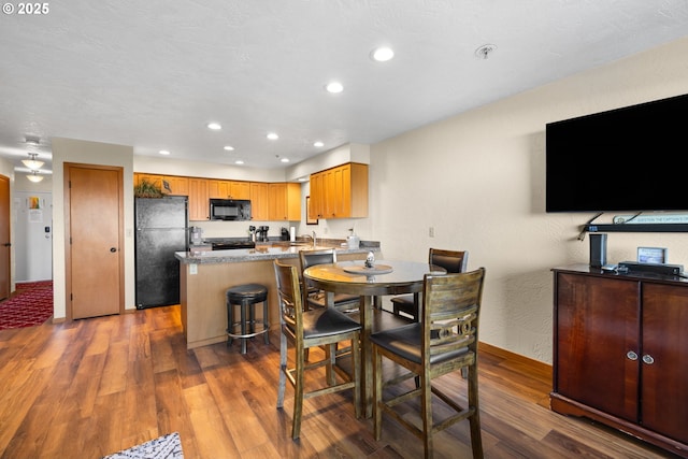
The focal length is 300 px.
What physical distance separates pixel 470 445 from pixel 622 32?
264cm

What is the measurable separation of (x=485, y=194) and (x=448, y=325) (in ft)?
6.47

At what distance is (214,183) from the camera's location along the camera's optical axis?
19.1 ft

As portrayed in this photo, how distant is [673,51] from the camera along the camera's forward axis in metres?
1.96

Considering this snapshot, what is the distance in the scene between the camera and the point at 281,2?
5.26 ft

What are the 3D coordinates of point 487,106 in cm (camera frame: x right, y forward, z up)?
(141, 299, 121)

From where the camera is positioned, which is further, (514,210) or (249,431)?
(514,210)

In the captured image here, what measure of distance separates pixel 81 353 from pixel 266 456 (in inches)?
101

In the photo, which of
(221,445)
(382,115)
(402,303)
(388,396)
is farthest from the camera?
(382,115)

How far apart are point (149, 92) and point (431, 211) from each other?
306 cm

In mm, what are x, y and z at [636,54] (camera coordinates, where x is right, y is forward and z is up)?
(2023, 2096, 1210)

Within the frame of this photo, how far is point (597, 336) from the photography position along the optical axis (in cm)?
185

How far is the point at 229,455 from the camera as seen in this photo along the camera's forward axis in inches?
64.7

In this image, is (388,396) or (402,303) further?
(402,303)

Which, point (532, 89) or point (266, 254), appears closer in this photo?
point (532, 89)

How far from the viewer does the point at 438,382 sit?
2.43 meters

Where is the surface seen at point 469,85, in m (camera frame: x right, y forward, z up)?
(1.06, 2.57, 1.22)

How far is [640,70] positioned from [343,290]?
253 centimetres

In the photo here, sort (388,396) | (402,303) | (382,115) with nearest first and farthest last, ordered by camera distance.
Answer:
(388,396) < (402,303) < (382,115)

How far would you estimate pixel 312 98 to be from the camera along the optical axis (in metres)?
2.85

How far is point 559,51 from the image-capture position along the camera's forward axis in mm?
2061

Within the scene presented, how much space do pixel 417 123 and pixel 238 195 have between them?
13.0ft

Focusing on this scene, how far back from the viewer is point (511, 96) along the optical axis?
2777 millimetres
